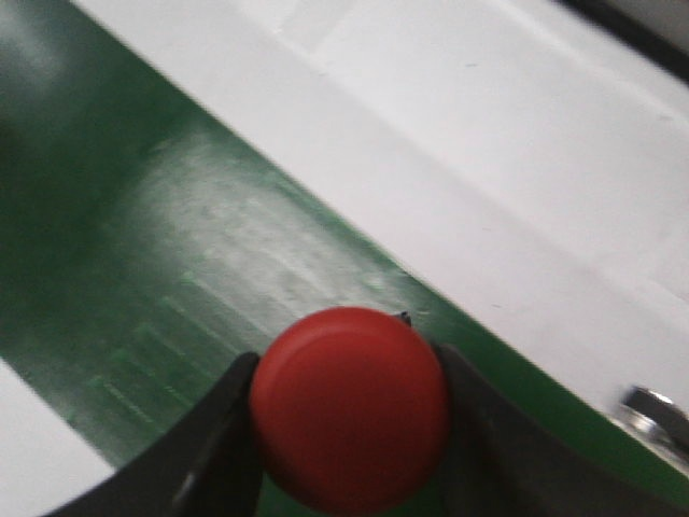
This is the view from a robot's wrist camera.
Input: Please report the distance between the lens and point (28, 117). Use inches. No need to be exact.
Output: 11 in.
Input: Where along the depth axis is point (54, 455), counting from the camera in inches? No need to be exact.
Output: 12 in.
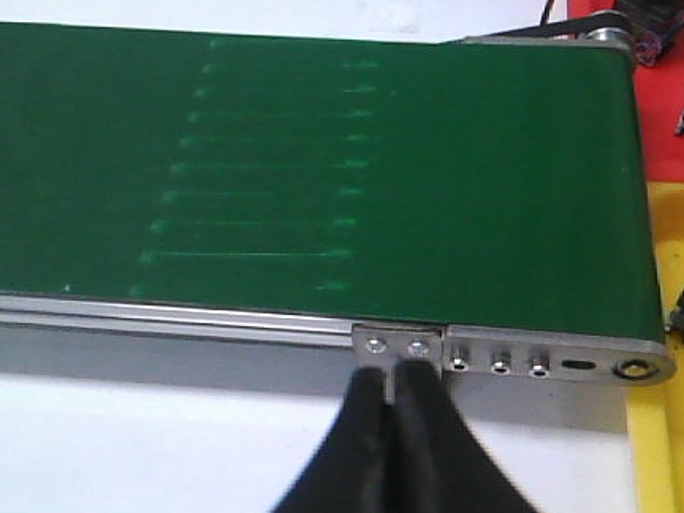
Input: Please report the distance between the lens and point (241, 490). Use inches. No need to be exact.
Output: 13 in.
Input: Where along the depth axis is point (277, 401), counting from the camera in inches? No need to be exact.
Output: 14 in.
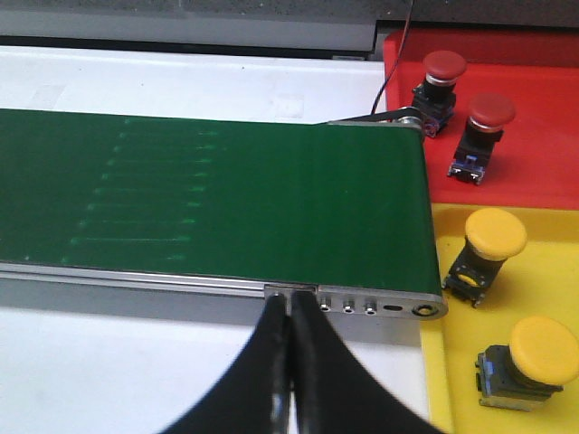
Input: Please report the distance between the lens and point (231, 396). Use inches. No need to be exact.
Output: 3 in.
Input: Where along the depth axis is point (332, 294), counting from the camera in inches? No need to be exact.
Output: 11 in.
